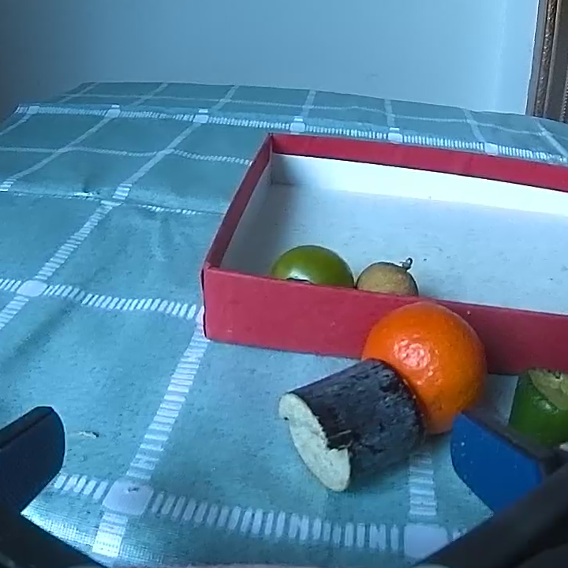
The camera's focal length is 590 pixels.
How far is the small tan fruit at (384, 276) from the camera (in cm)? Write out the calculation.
Physical span ≈ 2.2 cm
Opposite edges: (358, 276), (412, 276)
Span in the image = 412 - 358 = 54 px
Depth = focal length * physical span / span in the image = 590 * 2.2 / 54 = 24.0 cm
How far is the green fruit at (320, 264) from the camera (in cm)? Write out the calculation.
Physical span ≈ 3.0 cm
Opposite edges: (276, 258), (349, 269)
Span in the image = sqrt((349 - 276)^2 + (269 - 258)^2) = 74 px
Depth = focal length * physical span / span in the image = 590 * 3.0 / 74 = 23.9 cm
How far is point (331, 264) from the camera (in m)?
0.237
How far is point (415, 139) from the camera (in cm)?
51.7
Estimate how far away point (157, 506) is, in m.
0.166
